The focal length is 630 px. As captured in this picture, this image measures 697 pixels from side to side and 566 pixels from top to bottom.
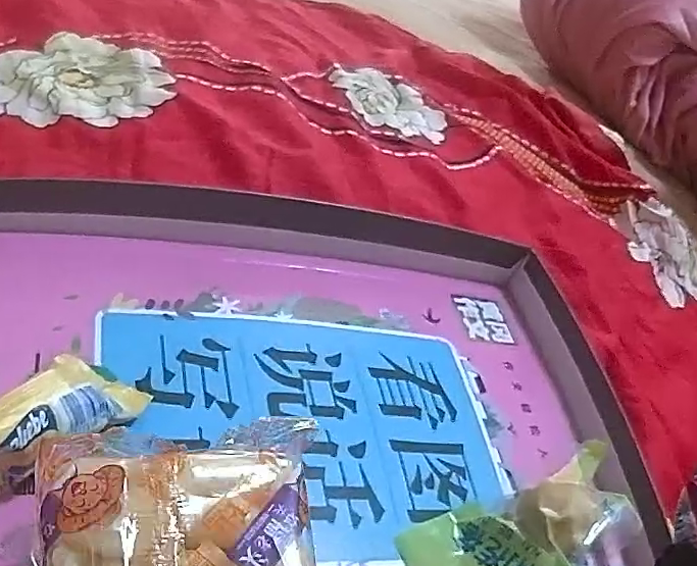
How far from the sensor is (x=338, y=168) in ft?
1.227

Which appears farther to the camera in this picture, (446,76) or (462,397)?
(446,76)

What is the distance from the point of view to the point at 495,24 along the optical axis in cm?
89.3

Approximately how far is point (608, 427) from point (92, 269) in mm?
248

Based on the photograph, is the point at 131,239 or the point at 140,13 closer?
the point at 131,239

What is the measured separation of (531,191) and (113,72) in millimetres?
296

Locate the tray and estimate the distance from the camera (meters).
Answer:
(549,302), 0.335 meters

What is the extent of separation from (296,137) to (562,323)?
18.6 cm

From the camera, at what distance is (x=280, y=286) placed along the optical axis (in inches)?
11.50

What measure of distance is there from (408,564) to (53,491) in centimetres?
15.2

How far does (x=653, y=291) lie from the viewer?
0.449 m

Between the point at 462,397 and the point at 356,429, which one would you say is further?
the point at 462,397

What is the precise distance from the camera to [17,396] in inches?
6.56

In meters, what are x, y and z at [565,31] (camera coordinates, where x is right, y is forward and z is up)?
(0.289, 0.734, 0.334)

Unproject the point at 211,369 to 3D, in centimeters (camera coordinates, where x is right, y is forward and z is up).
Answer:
(-5.3, 24.0, -3.4)

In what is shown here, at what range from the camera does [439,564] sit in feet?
0.686

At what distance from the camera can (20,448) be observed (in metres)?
0.157

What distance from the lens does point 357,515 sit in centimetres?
21.6
